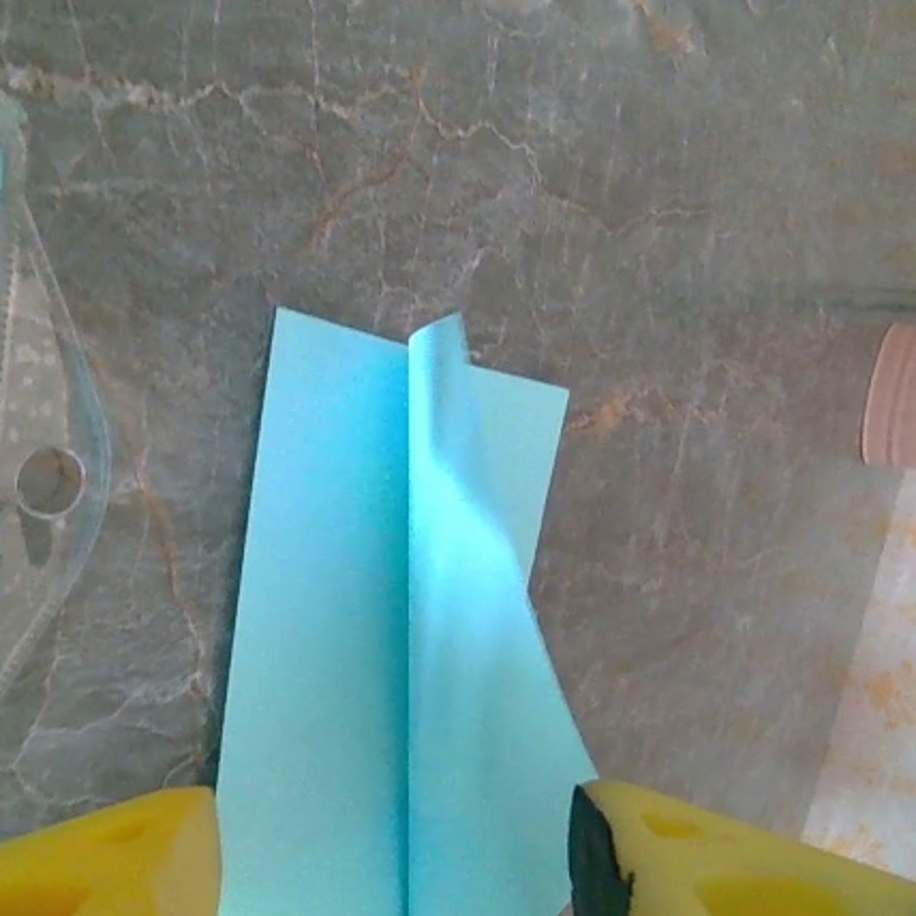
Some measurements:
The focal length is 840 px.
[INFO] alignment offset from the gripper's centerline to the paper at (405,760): right 0.002 m and down 0.056 m
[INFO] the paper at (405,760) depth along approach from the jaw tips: 0.073 m
